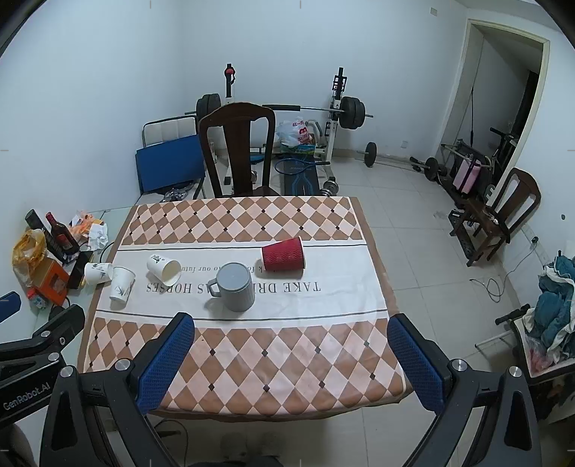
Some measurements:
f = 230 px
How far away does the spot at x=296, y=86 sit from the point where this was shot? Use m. About 1.984 m from the camera.
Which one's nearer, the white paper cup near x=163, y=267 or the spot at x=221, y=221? That would be the white paper cup near x=163, y=267.
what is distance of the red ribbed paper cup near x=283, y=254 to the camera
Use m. The depth is 0.574 m.
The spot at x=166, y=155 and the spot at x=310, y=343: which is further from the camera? The spot at x=166, y=155 is the more distant one.
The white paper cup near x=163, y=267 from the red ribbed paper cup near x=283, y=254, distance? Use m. 0.309 m or so.
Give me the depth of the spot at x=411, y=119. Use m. Estimated at 2.240 m.
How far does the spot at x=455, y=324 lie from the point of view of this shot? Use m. The depth is 1.197 m.
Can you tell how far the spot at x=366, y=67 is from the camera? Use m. About 1.810 m.
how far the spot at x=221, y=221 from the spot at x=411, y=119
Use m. 2.614 m or so.
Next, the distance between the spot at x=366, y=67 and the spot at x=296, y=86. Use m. Straight line: 0.757 m.
